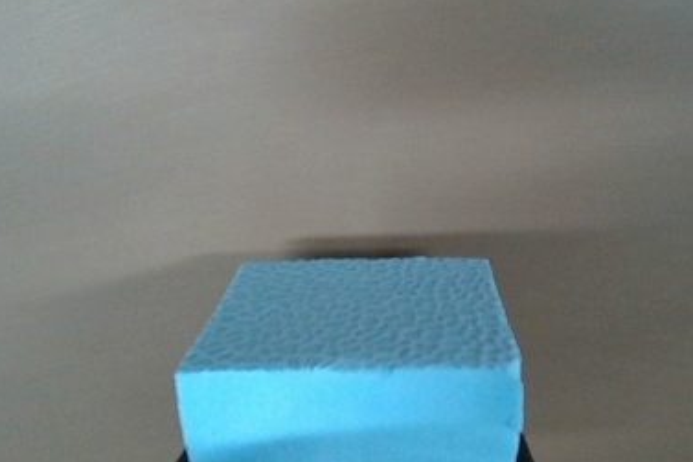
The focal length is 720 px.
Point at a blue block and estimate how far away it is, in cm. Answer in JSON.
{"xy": [352, 389], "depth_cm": 11.4}
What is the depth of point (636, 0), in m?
0.174
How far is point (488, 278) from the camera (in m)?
0.153
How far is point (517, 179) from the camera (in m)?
0.182
